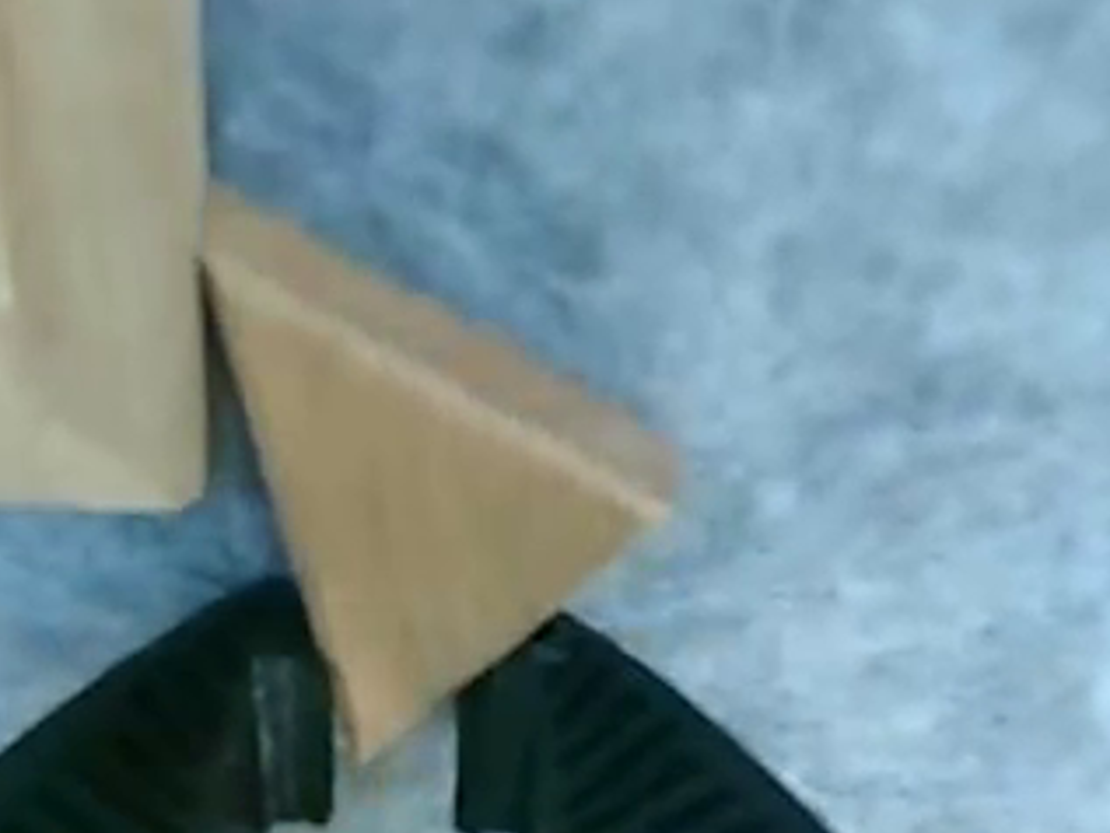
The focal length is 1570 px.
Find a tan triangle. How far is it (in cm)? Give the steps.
Pixel: (435, 477)
Opposite edges: (267, 480), (573, 380)
Size in the image = sqrt((573 - 267)^2 + (480 - 380)^2) = 322 px
True size ≈ 2.0 cm
Distance from the camera = focal length * true size / size in the image = 1570 * 2.0 / 322 = 9.8 cm
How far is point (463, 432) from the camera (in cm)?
9.2
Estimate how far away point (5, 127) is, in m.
0.08
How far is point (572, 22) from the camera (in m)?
0.08
